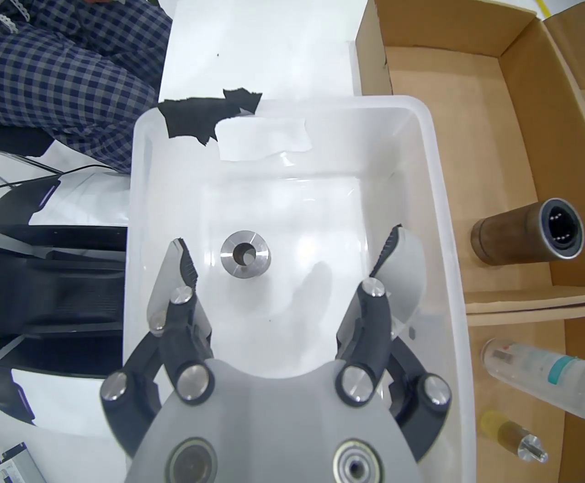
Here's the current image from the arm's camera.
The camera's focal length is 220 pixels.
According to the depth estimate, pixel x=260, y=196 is 9 inches from the camera.
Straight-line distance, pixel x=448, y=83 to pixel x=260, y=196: 11 inches.
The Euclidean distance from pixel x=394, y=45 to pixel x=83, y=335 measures 31 inches.
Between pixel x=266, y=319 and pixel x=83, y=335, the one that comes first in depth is pixel x=266, y=319.
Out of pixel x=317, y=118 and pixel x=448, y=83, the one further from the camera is pixel x=448, y=83.
